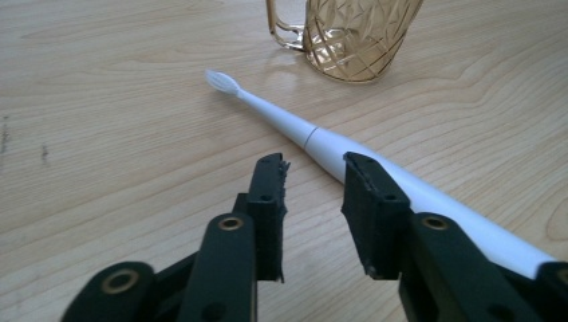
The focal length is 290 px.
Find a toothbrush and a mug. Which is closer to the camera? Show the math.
Toothbrush: at (508, 251), depth ≈ 11.2 cm
Mug: at (351, 32), depth ≈ 18.8 cm
Depths: 11.2 < 18.8
Closer: toothbrush
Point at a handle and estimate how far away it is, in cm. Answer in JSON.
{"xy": [295, 44], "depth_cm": 22.6}
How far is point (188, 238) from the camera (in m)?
0.149
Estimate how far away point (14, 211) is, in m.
0.149
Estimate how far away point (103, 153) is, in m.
0.171
